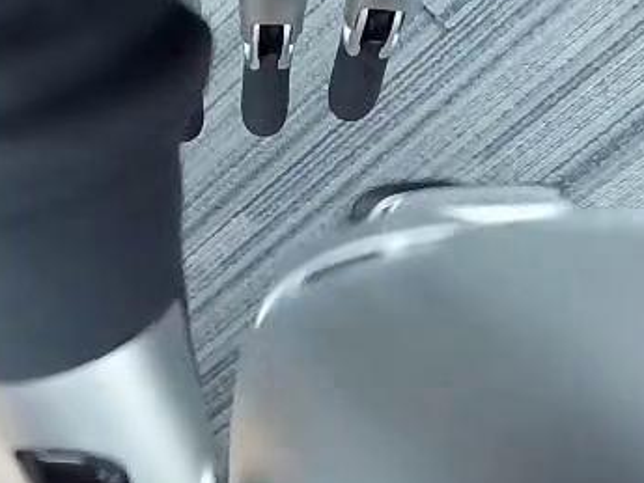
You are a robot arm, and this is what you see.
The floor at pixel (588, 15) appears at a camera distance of sixty-two centimetres.
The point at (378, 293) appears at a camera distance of eleven centimetres.
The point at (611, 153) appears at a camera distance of sixty-two centimetres.
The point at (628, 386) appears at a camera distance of nine centimetres.
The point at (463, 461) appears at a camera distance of eight centimetres.
